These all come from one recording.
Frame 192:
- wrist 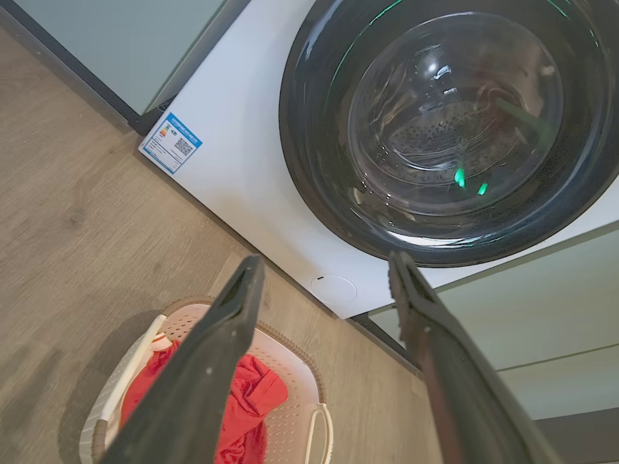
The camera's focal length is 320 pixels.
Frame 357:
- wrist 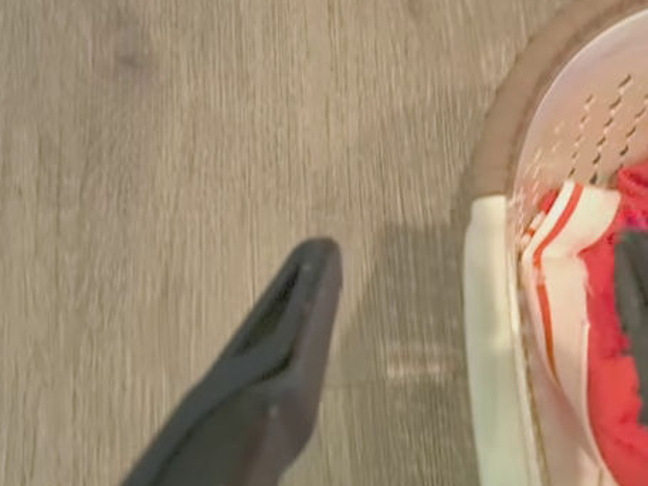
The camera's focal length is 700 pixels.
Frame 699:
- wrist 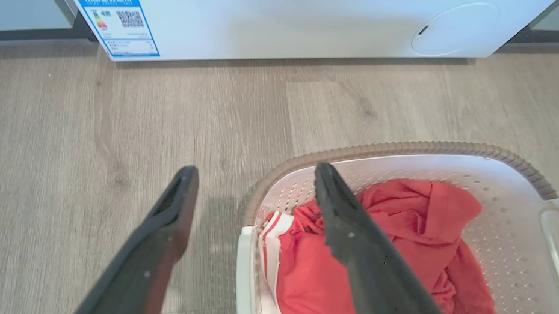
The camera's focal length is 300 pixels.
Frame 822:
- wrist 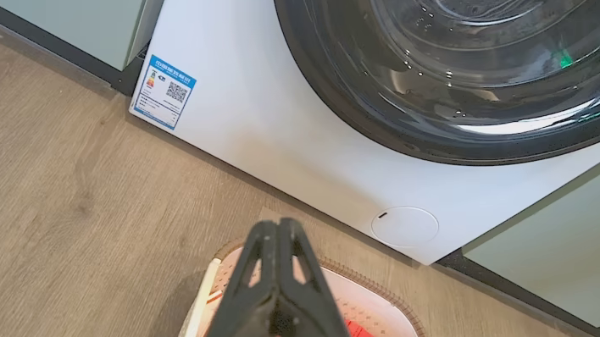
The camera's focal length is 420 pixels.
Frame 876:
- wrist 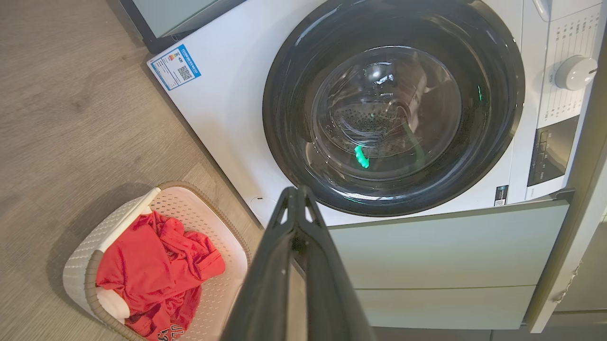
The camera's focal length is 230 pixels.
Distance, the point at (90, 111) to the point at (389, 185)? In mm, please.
Approximately 634 millimeters.
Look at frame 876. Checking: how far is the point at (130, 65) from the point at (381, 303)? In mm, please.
1250 millimeters or so.
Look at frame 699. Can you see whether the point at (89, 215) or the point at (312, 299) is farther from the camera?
The point at (89, 215) is further.
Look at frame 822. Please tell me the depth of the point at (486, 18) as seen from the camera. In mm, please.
Looks like 476 millimeters.
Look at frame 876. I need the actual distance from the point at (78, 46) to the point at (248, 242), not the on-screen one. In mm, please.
I get 641 millimeters.
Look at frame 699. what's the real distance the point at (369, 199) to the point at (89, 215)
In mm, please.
Roughly 346 millimeters.
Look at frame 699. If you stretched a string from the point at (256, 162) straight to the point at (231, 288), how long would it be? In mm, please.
My estimate is 161 millimeters.
